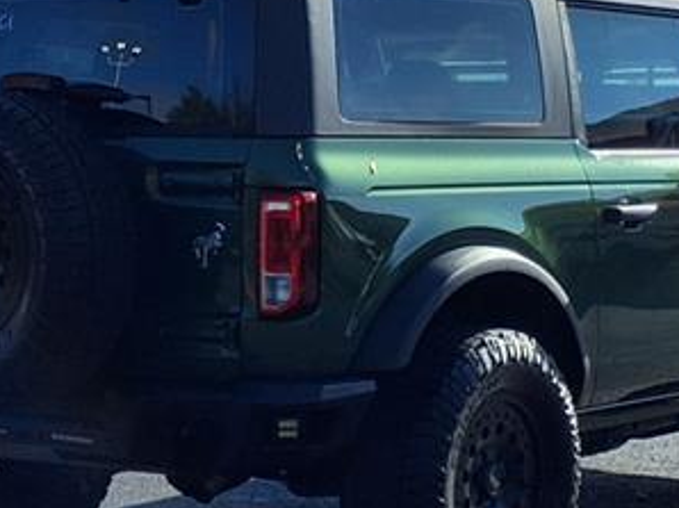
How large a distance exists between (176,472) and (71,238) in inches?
27.5

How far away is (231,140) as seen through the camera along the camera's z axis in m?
5.30

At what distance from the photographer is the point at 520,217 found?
5.81m

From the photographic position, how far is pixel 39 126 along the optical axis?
5.21 meters

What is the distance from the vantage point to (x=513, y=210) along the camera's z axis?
5791 millimetres

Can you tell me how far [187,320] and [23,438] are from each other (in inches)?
22.9

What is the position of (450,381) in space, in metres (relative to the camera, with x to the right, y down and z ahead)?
(0.31, 0.35, 5.47)

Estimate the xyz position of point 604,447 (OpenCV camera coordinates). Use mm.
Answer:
(894, 652, 6655)

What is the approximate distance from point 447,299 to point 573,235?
0.68m

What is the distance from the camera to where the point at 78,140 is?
523 cm

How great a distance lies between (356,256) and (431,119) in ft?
2.14

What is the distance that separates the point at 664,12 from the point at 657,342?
3.98 feet

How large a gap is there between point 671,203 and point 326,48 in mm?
1574

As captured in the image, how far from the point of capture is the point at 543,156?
19.8 ft

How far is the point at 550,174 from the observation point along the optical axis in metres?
5.99

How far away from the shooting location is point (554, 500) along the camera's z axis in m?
5.88

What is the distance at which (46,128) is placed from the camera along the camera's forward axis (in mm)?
5211

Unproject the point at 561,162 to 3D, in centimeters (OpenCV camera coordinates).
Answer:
(68, -28, 607)
